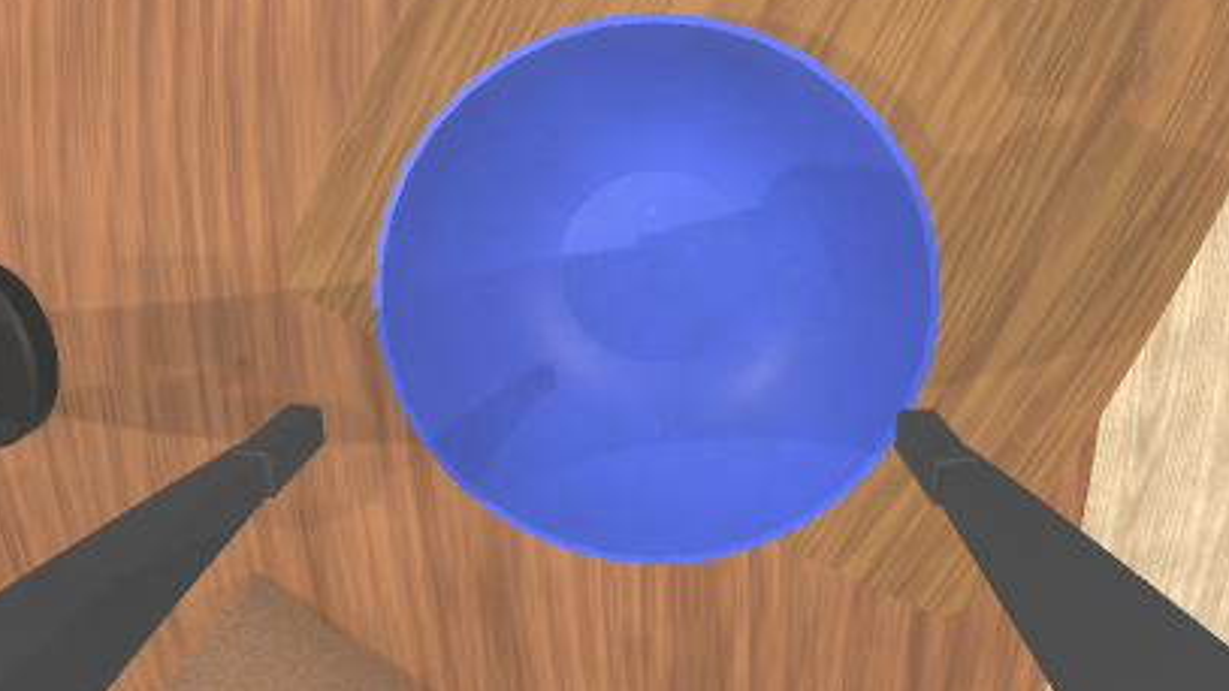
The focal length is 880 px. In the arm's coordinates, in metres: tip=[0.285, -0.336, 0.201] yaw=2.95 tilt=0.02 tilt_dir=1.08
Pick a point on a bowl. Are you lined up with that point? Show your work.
Bowl: pixel (656, 288)
Where the gripper would land: (636, 250)
Gap right in the image ≈ 0.008 m
Gap up in the image ≈ -0.015 m
Image right, in the arm's axes = (cos(yaw), sin(yaw)) = (cos(2.95), sin(2.95)) = (-0.982, 0.190)
Image up, in the arm's axes = (-sin(yaw), cos(yaw)) = (-0.190, -0.982)
Move = gap right * image right + gap up * image up = 0.008 * (-0.982, 0.190) + (-0.015) * (-0.190, -0.982) = (-0.005, 0.016) m
Goal = tip + move = (0.285, -0.336) + (-0.005, 0.016) = (0.280, -0.320) m
Length of the move = sqrt((-0.005)^2 + 0.016^2) = 0.017 m
Lined up (within 0.02 m)? 0.017 < 0.02, so yes
